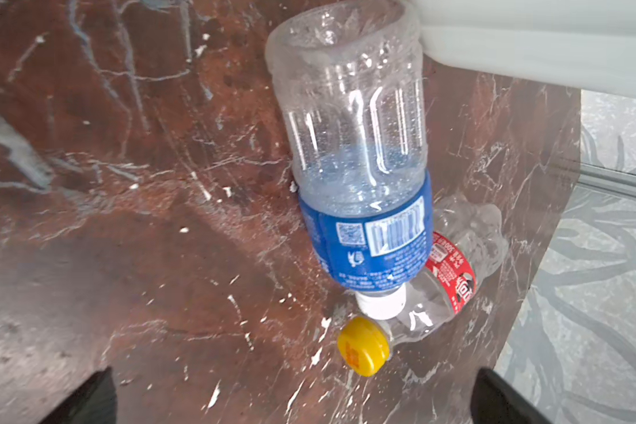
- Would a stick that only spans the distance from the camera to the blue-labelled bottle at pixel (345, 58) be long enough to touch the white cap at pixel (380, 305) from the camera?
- No
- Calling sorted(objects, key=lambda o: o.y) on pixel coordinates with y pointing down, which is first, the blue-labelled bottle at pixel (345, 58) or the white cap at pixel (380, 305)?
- The blue-labelled bottle
